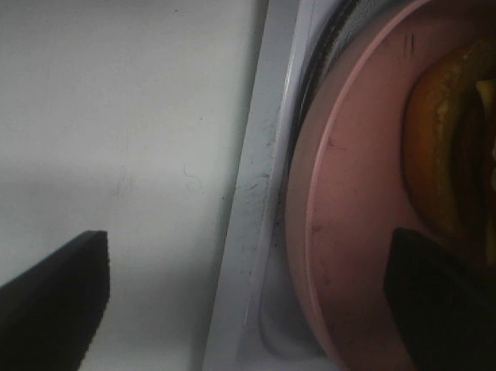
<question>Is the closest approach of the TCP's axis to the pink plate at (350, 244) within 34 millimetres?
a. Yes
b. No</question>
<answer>b</answer>
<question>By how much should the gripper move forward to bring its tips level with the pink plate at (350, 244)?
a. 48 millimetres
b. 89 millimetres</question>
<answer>b</answer>
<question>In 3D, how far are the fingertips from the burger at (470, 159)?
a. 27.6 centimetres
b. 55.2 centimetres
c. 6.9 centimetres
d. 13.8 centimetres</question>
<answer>d</answer>
